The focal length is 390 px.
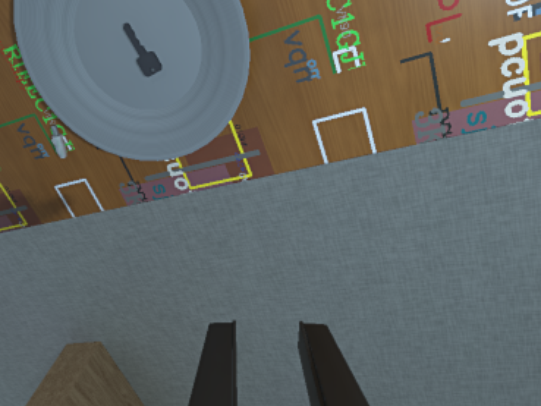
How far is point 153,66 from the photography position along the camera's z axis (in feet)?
1.021

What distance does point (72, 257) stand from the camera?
4.541 feet

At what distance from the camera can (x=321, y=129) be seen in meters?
0.334

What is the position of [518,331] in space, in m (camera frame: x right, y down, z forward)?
(0.711, 0.361, 1.280)

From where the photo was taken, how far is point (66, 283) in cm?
147.0

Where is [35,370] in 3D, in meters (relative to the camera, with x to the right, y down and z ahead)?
(-1.122, 0.775, 1.847)

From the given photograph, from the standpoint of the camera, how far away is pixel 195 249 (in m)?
1.279

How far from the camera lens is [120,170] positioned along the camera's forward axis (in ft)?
1.264

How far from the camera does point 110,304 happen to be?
1497 mm

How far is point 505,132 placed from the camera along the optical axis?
0.940 m
